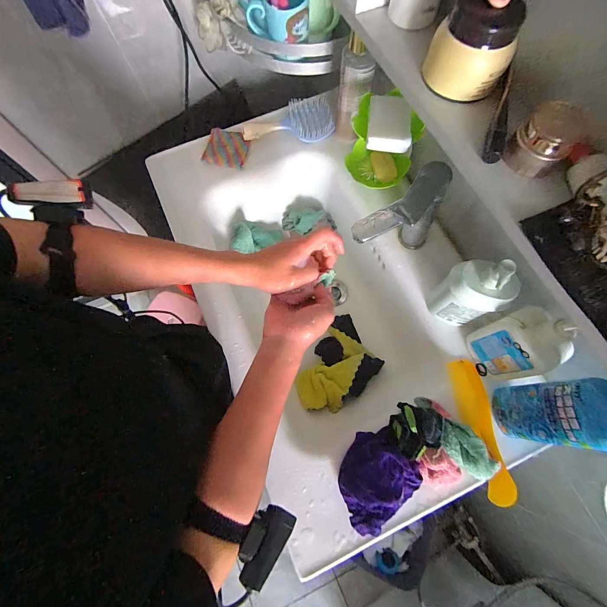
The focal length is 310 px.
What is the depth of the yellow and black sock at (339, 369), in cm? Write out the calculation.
Opposite edges: (357, 333), (305, 409)
True span ≈ 18.2 cm
Span in pixels = √((357 − 305)² + (409 − 333)²) = 92 px
Depth = focal length × true span / span in pixels = 310 × 18.2 / 92 = 61.3 cm
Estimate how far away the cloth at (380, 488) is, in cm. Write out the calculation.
Opposite edges: (414, 461), (354, 529)
True span ≈ 12.9 cm
Span in pixels = √((414 − 354)² + (529 − 461)²) = 91 px
Depth = focal length × true span / span in pixels = 310 × 12.9 / 91 = 43.9 cm
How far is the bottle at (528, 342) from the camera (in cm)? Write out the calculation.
Opposite edges: (479, 374), (577, 327)
True span ≈ 15.2 cm
Span in pixels = √((577 − 479)² + (374 − 327)²) = 109 px
Depth = focal length × true span / span in pixels = 310 × 15.2 / 109 = 43.2 cm
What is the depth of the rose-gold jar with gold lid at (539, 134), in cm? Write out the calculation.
Opposite edges: (575, 107), (514, 171)
True span ≈ 8.3 cm
Span in pixels = √((575 − 514)² + (171 − 107)²) = 88 px
Depth = focal length × true span / span in pixels = 310 × 8.3 / 88 = 29.2 cm
